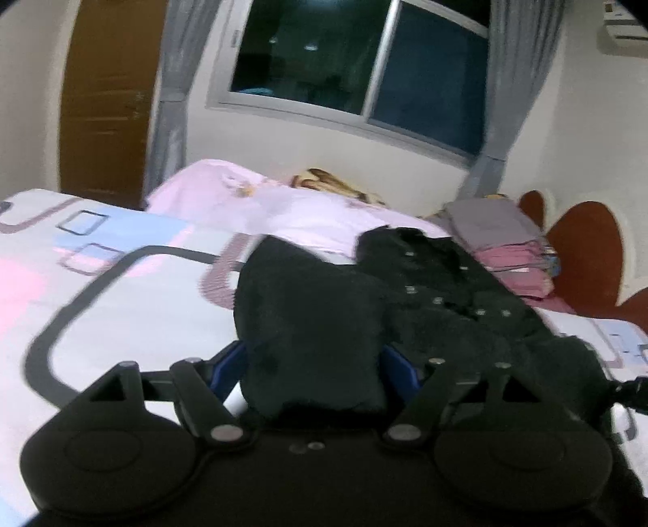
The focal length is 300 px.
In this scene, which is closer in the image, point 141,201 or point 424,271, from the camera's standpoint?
point 424,271

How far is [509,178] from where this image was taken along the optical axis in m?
1.551

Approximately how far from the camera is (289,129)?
148.3cm

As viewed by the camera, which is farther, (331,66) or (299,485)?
(331,66)

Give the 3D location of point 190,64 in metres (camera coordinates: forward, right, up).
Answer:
(1.170, -0.666, 1.102)

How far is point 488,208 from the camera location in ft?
4.598

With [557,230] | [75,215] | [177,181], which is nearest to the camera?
[75,215]

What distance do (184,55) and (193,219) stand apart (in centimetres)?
109.1

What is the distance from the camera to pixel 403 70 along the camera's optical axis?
134.2 centimetres

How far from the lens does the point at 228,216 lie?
2.365 feet

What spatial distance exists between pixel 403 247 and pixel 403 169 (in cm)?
133.5

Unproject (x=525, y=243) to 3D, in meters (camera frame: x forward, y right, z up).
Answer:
(1.130, 0.939, 0.156)

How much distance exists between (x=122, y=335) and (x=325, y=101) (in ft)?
5.273

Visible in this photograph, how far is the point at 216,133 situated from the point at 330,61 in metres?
0.747

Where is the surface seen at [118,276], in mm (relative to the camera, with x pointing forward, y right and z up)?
(276, -217, 1)

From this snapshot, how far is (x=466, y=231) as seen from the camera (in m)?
1.305

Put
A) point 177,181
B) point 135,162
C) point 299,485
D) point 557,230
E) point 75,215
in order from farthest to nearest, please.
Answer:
point 135,162 → point 557,230 → point 177,181 → point 75,215 → point 299,485

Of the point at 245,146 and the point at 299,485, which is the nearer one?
the point at 299,485

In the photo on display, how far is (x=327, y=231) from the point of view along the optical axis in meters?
0.560

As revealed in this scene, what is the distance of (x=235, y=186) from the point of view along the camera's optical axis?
0.836 meters

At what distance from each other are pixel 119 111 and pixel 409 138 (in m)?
1.720

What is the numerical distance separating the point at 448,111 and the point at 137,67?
1816mm

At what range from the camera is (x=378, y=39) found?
4.100 ft
